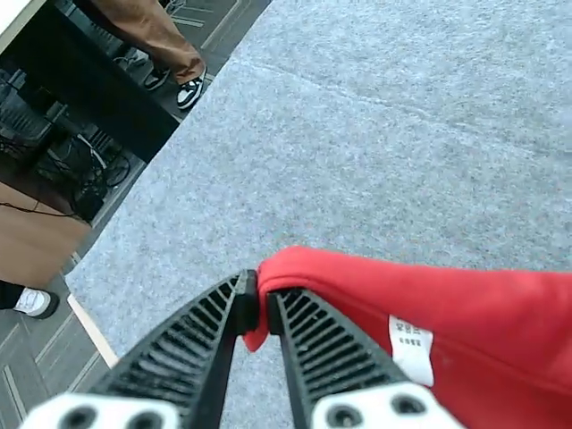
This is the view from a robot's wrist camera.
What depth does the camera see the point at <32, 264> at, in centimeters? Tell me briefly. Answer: Depth: 150.8 centimeters.
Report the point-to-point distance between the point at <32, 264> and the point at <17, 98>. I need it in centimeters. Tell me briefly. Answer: Best guess: 78.3 centimeters.
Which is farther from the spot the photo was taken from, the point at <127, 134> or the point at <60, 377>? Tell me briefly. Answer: The point at <60, 377>, I'd say.
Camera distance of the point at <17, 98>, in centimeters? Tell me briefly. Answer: 178.9 centimeters from the camera.
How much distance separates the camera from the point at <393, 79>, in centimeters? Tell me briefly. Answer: Somewhere near 33.9 centimeters.
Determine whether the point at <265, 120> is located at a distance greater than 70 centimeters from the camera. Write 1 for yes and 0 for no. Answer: 0
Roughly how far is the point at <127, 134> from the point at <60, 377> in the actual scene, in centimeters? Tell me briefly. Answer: It comes to 85.9 centimeters.
